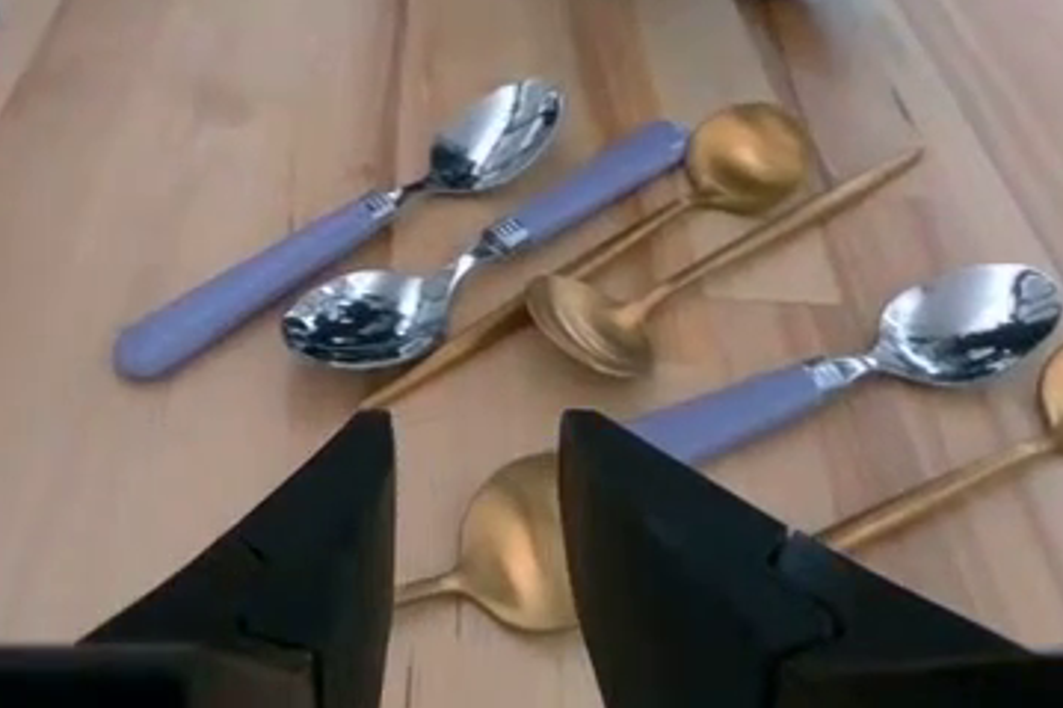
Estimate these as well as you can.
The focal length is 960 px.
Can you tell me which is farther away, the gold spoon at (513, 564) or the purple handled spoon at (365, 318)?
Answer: the purple handled spoon
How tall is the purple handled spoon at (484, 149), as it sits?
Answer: 0.017 meters
